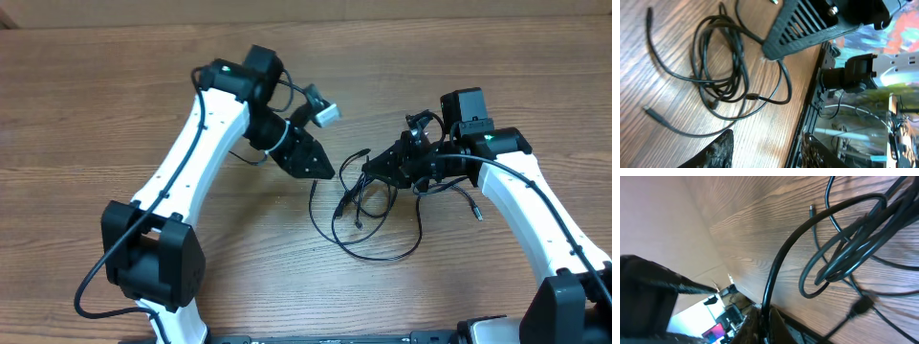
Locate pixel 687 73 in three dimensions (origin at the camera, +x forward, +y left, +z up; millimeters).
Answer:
(247, 134, 17)

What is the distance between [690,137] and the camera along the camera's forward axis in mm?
243

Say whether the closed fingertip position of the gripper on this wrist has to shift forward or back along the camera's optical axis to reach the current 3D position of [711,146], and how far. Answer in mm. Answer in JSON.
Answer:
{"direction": "back", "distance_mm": 26}

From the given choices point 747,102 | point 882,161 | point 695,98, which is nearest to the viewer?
point 695,98

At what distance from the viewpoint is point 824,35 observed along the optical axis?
12.0cm

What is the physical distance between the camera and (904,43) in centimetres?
86.5

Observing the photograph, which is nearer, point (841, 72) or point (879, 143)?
point (841, 72)

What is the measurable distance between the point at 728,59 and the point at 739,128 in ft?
0.453

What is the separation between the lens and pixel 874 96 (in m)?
1.342

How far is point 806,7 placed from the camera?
114 mm

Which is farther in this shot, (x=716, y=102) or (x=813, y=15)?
(x=716, y=102)

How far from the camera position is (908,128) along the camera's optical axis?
4.299 feet

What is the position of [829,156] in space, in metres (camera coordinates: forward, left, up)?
(0.063, -0.025, -0.030)

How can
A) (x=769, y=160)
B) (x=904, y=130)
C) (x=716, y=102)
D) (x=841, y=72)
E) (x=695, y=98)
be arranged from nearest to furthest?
(x=695, y=98)
(x=716, y=102)
(x=769, y=160)
(x=841, y=72)
(x=904, y=130)

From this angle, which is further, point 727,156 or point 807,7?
point 807,7

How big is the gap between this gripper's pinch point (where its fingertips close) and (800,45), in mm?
74

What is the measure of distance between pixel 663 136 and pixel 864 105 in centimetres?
155.5

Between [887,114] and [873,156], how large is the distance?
0.347 metres

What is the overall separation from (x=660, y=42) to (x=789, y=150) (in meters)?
0.358

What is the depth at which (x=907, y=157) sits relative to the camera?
1230 mm

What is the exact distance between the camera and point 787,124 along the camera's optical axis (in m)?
0.392

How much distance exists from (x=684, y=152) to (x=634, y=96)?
0.357 feet

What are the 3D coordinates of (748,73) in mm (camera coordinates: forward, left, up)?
(324, 45, 24)

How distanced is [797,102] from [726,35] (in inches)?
9.89

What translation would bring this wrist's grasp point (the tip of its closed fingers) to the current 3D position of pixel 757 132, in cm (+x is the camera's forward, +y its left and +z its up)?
(23.6, 2.5, -7.2)

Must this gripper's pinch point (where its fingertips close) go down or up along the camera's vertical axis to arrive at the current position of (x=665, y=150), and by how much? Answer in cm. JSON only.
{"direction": "down", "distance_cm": 6.3}

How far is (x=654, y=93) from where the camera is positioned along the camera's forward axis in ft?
0.711
